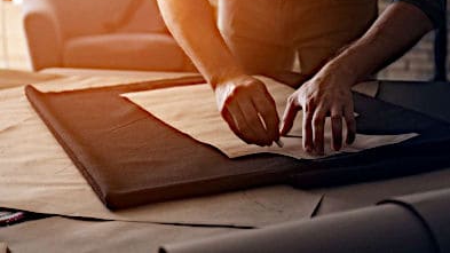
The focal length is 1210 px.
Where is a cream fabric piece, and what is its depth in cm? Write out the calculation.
Position in the image: (221, 136)
Opposite edges: (123, 95), (416, 134)
Span in the image = sqrt((416 - 123)^2 + (134 - 95)^2) = 296 px
Real span ≈ 62.1 cm
Distance = focal length * real span / span in the image = 1210 * 62.1 / 296 = 253.9 cm
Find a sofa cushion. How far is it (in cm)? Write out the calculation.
Position in the image: (126, 53)
Opposite edges: (63, 50), (184, 54)
Span in the image = sqrt((184 - 63)^2 + (54 - 50)^2) = 121 px
Real span ≈ 49.0 cm
Distance = focal length * real span / span in the image = 1210 * 49.0 / 121 = 490.0 cm
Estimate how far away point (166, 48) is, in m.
4.905
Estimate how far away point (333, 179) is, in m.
2.227
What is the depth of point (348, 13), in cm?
316.4
